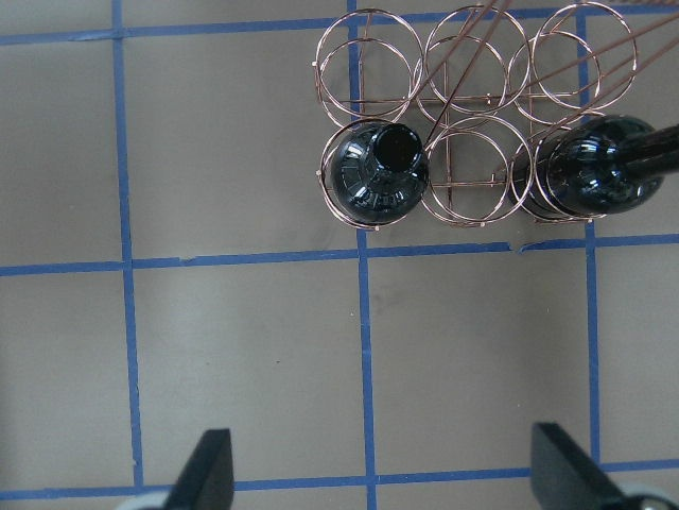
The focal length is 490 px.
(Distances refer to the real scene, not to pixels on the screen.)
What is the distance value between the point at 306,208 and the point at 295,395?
0.196 metres

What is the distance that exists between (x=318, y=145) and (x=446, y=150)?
13.2 cm

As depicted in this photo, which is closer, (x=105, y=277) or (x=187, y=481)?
(x=187, y=481)

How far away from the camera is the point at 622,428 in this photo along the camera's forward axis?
0.518 m

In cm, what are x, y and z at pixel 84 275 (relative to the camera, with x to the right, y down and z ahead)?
(-27.3, 2.5, 51.1)

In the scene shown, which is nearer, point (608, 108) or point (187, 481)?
point (187, 481)

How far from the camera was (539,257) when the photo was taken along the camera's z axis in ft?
1.682

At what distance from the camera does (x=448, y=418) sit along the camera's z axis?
1.696 ft

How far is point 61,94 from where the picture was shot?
506 mm

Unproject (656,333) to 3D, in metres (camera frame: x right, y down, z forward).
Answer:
(0.327, 0.086, 0.515)

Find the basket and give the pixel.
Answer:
(468,117)

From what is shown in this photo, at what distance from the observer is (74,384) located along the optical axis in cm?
51.4

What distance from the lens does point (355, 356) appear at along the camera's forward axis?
0.515 m

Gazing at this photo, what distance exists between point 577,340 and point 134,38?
1.832ft

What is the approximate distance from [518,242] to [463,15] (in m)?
0.243

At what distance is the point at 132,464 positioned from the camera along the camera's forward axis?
51.7 centimetres

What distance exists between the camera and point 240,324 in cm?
51.4
